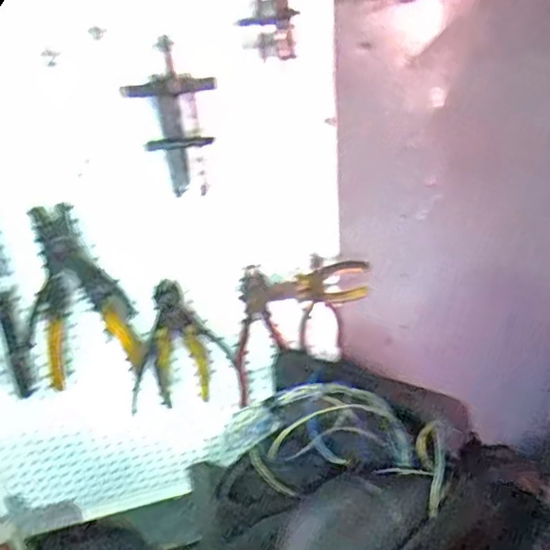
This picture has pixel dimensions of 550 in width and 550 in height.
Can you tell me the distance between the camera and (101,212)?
23.89 inches

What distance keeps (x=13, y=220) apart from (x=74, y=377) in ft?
0.689

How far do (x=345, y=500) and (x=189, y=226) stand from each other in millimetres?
337

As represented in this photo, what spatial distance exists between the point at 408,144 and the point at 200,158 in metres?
0.282

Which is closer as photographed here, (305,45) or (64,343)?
(305,45)

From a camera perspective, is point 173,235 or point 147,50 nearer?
point 147,50

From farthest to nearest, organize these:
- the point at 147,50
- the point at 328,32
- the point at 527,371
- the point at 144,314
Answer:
the point at 527,371 → the point at 144,314 → the point at 328,32 → the point at 147,50

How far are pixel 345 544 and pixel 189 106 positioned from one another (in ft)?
1.467

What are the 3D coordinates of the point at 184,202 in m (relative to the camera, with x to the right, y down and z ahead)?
(-0.102, -0.083, 0.621)

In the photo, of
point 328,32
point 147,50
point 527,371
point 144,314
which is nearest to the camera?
point 147,50

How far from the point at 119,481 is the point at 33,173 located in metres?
0.452

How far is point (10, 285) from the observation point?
610mm

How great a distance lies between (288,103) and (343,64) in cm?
13.0

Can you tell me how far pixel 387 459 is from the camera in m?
0.695

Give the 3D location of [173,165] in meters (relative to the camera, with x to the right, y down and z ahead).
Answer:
(-0.111, -0.120, 0.599)

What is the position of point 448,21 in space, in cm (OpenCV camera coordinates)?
(22.0, -32.2, 69.5)

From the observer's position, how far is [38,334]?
0.642 m

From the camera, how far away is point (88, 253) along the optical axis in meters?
0.626

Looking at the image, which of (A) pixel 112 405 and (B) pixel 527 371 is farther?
(B) pixel 527 371

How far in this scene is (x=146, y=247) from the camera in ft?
2.070

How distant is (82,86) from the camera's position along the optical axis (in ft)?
1.780

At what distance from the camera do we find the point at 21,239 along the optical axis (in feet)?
1.966

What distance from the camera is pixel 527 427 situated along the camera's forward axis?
119.3cm
